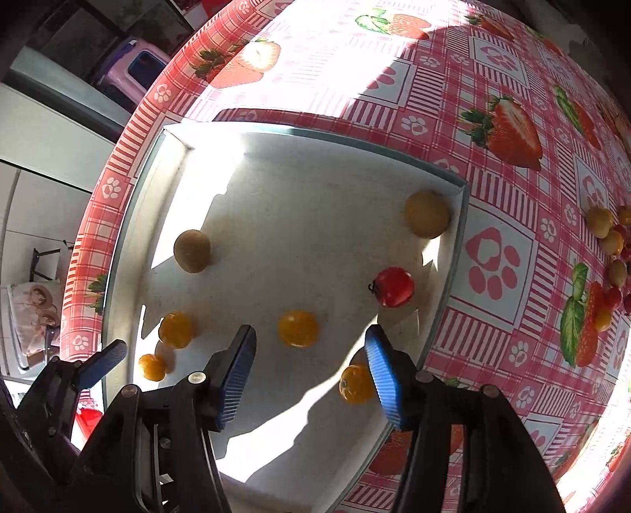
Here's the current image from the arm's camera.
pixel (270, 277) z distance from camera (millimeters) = 147
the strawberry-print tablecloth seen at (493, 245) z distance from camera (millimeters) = 123
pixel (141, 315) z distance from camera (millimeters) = 168
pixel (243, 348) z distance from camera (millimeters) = 98
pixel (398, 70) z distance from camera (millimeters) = 145
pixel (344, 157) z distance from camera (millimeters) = 127
